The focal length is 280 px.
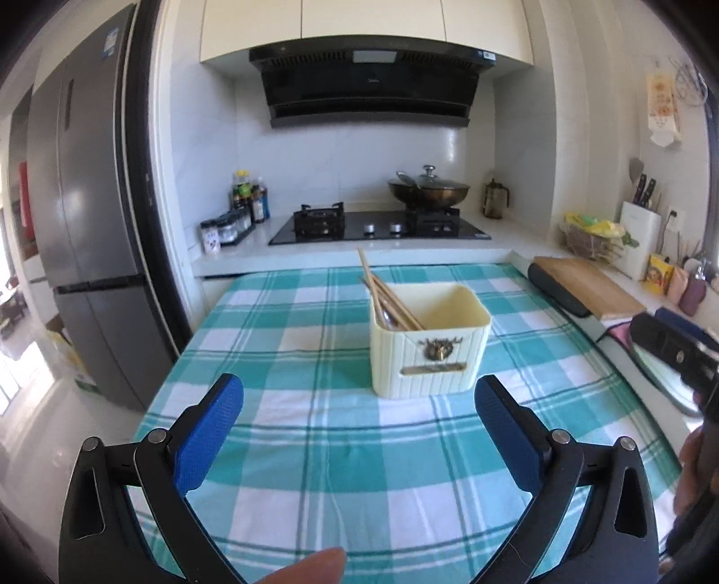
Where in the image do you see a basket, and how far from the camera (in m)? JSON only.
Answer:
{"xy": [589, 238], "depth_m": 0.678}

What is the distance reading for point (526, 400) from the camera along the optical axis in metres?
0.36

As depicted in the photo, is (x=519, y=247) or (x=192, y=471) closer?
(x=192, y=471)

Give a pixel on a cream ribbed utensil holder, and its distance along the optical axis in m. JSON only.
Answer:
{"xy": [429, 348], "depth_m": 0.340}

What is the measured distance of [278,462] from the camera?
0.30 m

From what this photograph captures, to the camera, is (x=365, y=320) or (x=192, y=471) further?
(x=365, y=320)

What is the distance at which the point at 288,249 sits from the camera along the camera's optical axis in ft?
2.68

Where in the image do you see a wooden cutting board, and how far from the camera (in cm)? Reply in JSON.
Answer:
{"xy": [589, 288], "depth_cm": 49.9}

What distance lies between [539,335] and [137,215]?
1102 millimetres

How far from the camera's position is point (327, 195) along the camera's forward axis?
4.113ft

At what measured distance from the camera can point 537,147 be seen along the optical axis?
80.0cm

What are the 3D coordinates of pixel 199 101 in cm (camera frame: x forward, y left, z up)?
(68.8, 56.3, 70.0)

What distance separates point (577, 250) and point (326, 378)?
91.5 centimetres

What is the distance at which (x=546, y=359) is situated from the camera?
0.43 metres

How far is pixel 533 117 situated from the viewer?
0.76 m

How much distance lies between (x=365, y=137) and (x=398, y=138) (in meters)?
0.15

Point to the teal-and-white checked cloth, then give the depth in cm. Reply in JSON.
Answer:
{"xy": [315, 449], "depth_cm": 31.6}

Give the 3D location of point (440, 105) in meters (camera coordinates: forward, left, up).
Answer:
(0.953, -0.361, 0.829)

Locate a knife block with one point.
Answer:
(641, 238)

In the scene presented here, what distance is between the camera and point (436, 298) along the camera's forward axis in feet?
1.46

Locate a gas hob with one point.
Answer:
(378,225)

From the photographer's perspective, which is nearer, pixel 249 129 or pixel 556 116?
pixel 556 116

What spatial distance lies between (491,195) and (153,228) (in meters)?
1.36
